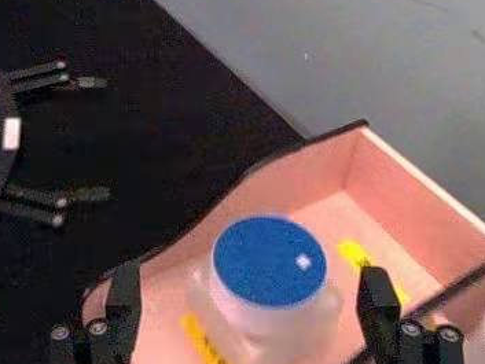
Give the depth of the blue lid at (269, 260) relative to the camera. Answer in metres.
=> About 0.245 metres.
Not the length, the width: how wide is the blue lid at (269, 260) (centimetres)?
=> About 5.1 centimetres.
